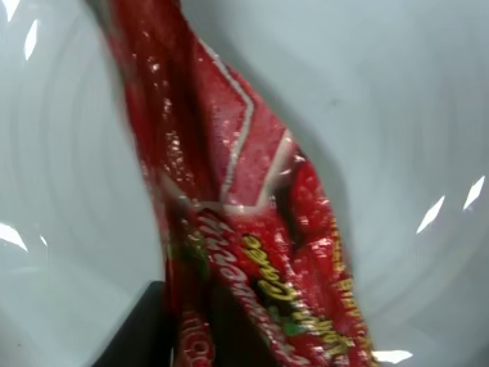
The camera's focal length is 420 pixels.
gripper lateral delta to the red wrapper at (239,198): Right: 0.01m.
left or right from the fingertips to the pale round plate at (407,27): Right.
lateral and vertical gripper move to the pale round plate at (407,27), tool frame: Right: 0.04m, up: 0.06m.
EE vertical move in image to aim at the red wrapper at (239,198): Up.
